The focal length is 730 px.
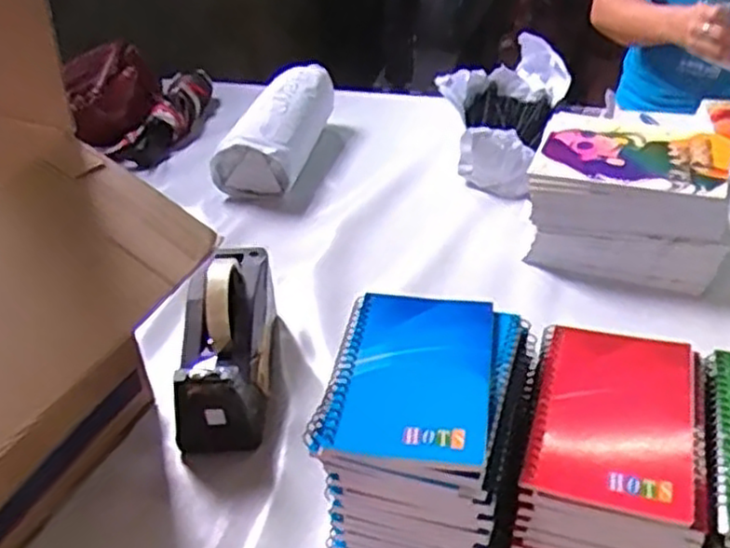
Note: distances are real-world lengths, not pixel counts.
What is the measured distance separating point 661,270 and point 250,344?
0.45 metres

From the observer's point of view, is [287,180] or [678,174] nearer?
[678,174]

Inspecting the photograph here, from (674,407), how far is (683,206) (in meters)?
0.41

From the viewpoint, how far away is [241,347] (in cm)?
66.5

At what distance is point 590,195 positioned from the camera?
30.76 inches

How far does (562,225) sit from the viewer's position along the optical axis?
0.81 metres

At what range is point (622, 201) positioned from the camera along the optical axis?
77.5cm

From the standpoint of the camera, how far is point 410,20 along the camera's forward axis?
1.69 meters

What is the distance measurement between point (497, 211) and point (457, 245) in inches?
3.52

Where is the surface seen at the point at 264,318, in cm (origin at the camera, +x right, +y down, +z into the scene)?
(-9.8, 4.3, 71.2)

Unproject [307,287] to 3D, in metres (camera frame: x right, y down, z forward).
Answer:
(-0.066, 0.016, 0.849)

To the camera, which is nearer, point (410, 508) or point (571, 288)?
point (410, 508)

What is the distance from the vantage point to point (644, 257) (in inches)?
31.44

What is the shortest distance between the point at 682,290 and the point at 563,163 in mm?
186

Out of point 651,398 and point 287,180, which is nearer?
point 651,398

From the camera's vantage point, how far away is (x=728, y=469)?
377 millimetres

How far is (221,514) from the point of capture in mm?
603

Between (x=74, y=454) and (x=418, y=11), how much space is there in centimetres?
132.1

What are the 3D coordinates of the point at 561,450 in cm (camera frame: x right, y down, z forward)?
(10.3, 9.3, 38.7)

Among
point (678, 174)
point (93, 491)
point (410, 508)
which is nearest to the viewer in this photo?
point (410, 508)

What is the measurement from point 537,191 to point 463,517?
495 millimetres

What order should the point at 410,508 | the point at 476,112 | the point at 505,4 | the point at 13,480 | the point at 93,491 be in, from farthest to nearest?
the point at 505,4 → the point at 476,112 → the point at 93,491 → the point at 13,480 → the point at 410,508

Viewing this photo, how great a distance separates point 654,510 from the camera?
1.191ft
